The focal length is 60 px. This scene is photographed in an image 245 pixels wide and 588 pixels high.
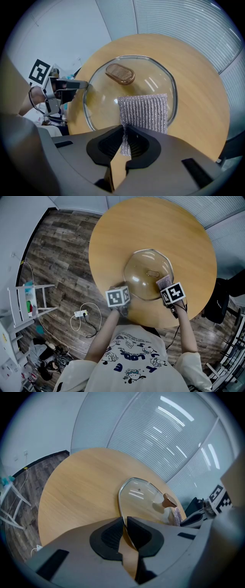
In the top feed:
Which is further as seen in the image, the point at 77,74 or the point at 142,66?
the point at 77,74

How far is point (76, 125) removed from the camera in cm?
16.0

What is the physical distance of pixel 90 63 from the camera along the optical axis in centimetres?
27.8

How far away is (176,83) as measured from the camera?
0.14m

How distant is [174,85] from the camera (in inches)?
5.26

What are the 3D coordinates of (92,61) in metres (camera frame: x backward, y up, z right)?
(-0.279, 0.205, -0.185)

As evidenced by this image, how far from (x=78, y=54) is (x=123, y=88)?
2099 mm

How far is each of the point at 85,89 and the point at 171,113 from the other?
27.8 cm

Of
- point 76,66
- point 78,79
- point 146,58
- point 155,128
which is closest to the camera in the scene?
point 155,128

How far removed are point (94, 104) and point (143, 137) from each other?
16.1cm

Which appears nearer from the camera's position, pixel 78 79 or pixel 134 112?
pixel 134 112

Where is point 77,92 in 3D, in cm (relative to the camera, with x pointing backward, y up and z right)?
(-21.1, 1.9, -20.1)

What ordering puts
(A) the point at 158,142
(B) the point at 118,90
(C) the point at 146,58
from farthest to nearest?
(C) the point at 146,58, (B) the point at 118,90, (A) the point at 158,142

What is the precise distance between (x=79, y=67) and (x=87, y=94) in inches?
83.39

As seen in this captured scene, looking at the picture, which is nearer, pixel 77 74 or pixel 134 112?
pixel 134 112

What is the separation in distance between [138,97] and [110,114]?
89 mm

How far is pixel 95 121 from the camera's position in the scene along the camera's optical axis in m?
0.15

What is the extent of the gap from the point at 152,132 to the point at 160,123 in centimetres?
3.0

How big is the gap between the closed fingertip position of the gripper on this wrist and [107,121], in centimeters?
5.4

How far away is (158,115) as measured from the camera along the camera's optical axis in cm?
9.3

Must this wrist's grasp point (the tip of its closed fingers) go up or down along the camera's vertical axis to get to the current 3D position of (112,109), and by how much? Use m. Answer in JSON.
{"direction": "up", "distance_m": 0.021}

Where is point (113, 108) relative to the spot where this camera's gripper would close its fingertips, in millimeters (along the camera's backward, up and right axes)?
(-46, 22, -21)

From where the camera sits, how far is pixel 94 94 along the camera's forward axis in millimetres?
183

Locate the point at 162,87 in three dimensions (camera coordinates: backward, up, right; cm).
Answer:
(-14.4, 2.6, 10.5)

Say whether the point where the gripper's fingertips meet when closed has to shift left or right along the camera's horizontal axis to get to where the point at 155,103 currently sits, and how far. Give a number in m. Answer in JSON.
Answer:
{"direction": "right", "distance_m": 0.061}

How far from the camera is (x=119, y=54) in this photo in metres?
0.25

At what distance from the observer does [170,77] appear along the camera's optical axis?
0.15 metres
